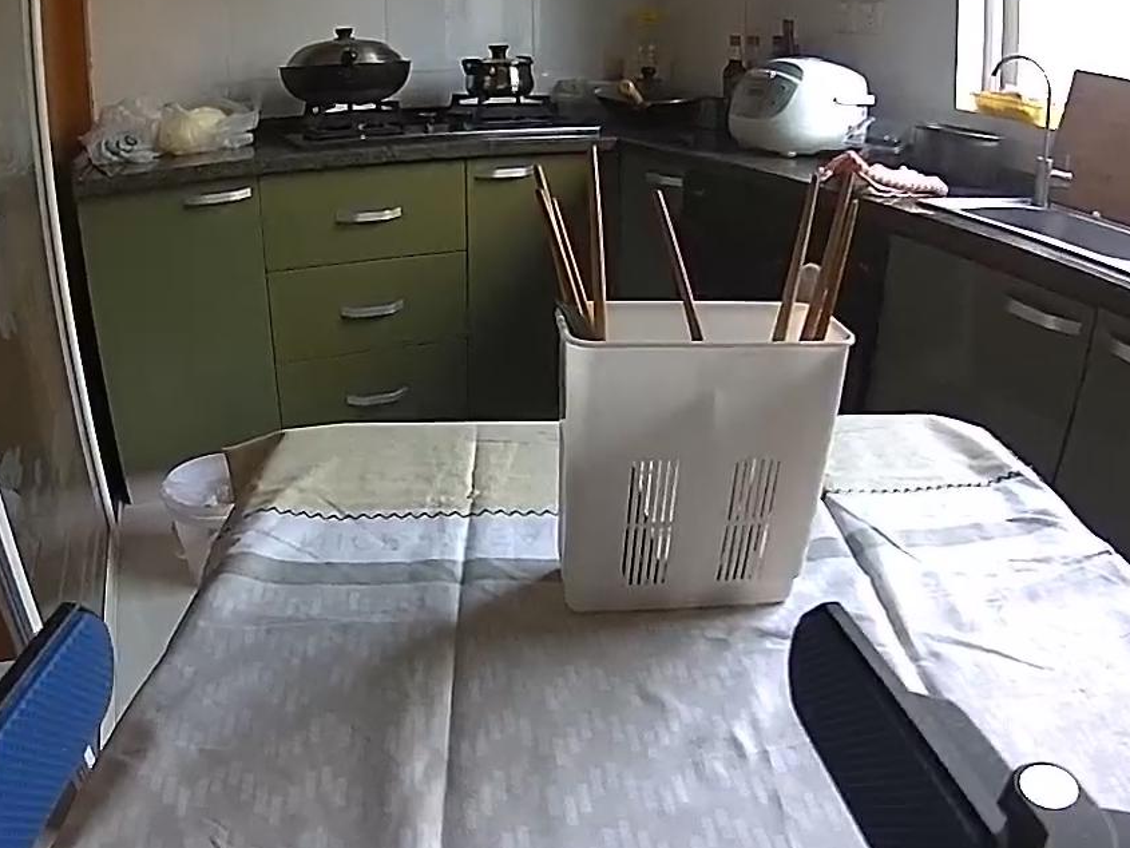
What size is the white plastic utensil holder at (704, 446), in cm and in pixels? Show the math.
Actual size: about 16.4 cm
Opposite edges: (704, 604), (707, 302)
Apparent size = sqrt((707 - 704)^2 + (604 - 302)^2) = 302 px
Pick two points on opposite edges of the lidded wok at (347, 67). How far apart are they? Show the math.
Actual size: about 30.3 cm
Opposite edges: (281, 78), (406, 59)
Apparent size = sqrt((406 - 281)^2 + (78 - 59)^2) = 126 px
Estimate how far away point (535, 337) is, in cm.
206.8
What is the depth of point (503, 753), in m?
0.343
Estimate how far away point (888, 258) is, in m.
1.167
